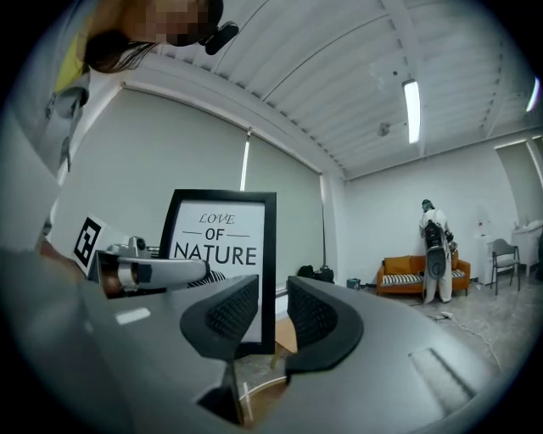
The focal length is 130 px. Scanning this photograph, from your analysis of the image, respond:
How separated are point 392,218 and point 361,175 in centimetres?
128.5

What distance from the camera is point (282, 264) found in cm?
156.7

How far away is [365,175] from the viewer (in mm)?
2817

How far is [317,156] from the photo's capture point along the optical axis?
89.56 inches

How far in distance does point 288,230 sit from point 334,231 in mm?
1085

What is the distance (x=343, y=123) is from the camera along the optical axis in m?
1.678

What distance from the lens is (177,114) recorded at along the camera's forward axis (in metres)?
1.019

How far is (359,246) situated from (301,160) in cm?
238.4

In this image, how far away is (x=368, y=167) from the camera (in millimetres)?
2626

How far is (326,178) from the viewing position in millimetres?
2588

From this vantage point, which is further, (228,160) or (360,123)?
(360,123)

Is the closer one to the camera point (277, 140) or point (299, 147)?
point (277, 140)

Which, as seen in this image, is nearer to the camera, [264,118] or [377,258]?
[264,118]

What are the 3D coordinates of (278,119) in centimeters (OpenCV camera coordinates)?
(8.3, -136.3, 161.7)

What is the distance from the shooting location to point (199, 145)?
1.171m

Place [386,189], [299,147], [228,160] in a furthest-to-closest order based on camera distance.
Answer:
[386,189], [299,147], [228,160]

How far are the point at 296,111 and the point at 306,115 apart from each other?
176mm

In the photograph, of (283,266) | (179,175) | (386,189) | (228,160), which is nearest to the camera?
(179,175)

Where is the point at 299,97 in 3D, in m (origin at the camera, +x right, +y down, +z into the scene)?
(0.362, -1.560, 1.355)

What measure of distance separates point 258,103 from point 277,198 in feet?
4.383

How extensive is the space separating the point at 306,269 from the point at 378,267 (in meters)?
2.038

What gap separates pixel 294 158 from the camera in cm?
218.5

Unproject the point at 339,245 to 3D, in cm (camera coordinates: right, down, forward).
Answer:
(129.5, 62.1, 227.7)
